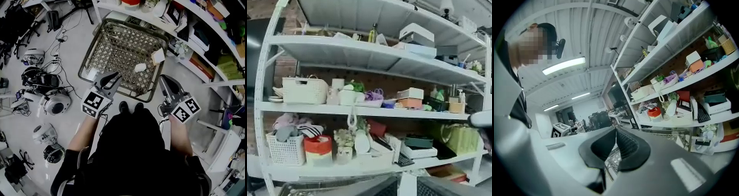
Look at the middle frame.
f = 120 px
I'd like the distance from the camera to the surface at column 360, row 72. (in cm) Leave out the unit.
143.3

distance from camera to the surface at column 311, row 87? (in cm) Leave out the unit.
74.1

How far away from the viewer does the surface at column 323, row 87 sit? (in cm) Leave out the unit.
79.6

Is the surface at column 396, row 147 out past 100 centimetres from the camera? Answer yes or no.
No

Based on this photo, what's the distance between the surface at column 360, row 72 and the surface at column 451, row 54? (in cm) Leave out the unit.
95.6

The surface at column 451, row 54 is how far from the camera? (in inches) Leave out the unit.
33.3

